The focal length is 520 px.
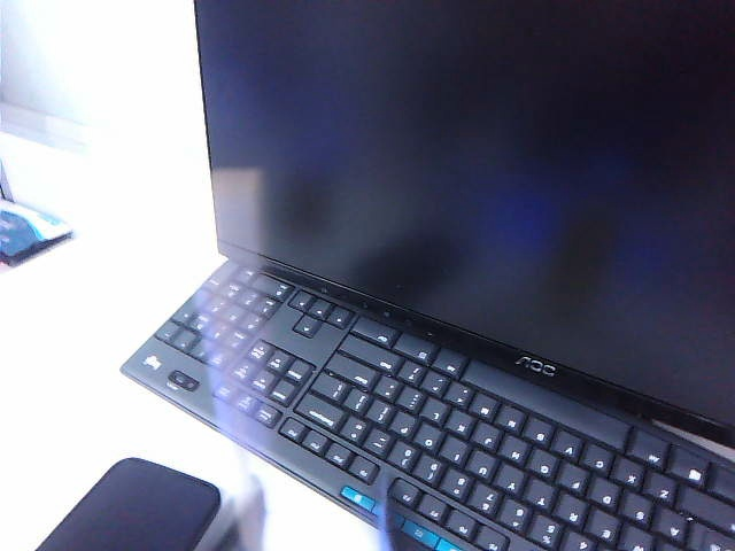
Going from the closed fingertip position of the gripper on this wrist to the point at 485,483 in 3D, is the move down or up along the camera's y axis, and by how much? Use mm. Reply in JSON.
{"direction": "down", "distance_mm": 97}

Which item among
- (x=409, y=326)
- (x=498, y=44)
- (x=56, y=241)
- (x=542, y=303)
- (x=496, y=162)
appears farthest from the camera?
(x=56, y=241)

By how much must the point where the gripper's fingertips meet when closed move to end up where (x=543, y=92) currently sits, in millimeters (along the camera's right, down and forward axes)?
(93, -127, 164)

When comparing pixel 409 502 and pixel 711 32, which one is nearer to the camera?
pixel 711 32

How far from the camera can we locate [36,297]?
19.89 inches

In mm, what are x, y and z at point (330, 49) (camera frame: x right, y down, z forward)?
(-25, -130, 304)

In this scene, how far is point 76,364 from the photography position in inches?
17.22

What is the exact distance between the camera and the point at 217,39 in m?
0.339

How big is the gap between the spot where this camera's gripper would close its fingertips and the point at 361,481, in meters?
0.269

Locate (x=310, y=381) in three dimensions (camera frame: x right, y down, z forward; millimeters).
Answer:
(-48, 82, 395)

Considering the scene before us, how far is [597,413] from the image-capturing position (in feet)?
1.170

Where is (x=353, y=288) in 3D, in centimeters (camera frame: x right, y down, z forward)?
(-1.6, 1.1, 39.8)

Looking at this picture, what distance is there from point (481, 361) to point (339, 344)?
4.39 inches

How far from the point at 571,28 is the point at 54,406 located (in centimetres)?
42.6

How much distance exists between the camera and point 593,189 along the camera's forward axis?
272mm

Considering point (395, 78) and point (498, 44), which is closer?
point (498, 44)

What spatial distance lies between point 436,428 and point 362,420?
0.053 metres

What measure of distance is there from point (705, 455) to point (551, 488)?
0.104 m

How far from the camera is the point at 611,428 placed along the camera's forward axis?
349 millimetres

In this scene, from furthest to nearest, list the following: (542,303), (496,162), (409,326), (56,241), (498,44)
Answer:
1. (56,241)
2. (409,326)
3. (542,303)
4. (496,162)
5. (498,44)

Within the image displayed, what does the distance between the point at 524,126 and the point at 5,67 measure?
0.654m

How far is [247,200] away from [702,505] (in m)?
0.367

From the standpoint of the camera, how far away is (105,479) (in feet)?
1.117

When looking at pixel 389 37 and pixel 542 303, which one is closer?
pixel 389 37

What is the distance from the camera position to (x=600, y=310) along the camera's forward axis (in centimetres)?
30.5

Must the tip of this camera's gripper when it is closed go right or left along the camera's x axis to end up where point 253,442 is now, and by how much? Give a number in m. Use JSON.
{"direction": "left", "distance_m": 0.077}

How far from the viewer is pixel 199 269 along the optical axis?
569 mm
